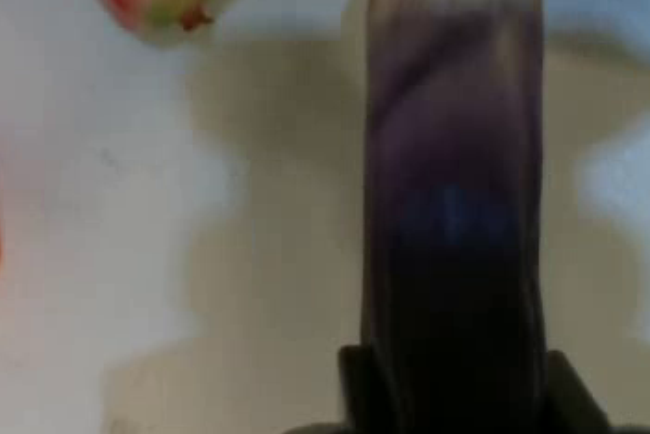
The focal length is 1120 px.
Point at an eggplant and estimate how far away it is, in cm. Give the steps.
Position in the image: (456, 19)
Edge pixels: (367, 202), (539, 195)
Apparent size = sqrt((539 - 367)^2 + (202 - 195)^2) = 172 px
True size: about 2.5 cm
Distance = focal length * true size / apparent size = 1120 * 2.5 / 172 = 16.3 cm
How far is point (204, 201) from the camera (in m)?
0.258
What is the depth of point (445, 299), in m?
0.159
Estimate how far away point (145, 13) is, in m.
0.182
